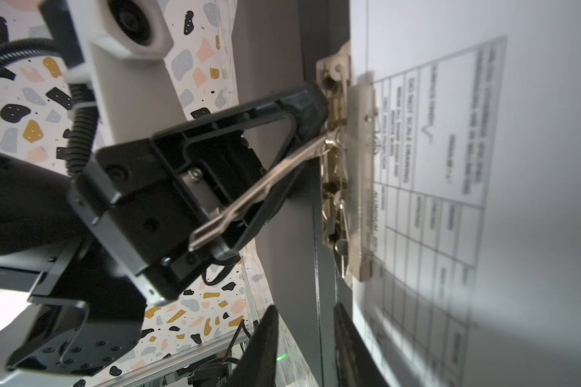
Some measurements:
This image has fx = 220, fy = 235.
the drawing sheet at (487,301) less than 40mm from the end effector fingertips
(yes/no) no
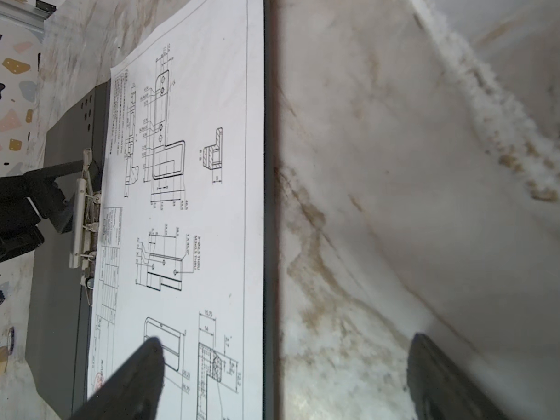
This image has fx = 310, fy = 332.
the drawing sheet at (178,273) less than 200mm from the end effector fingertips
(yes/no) yes
